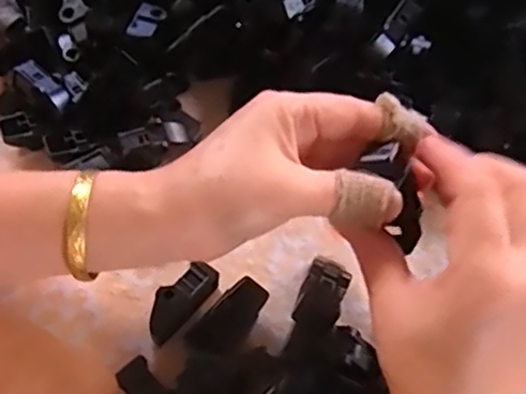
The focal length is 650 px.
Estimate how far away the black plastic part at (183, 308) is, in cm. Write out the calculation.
Edge pixels: (216, 270), (152, 340)
Actual size ≈ 5.2 cm
Apparent size = √((216 − 152)² + (340 − 270)²) = 95 px
Depth = focal length × actual size ÷ apparent size = 650 × 5.2 ÷ 95 = 35.6 cm
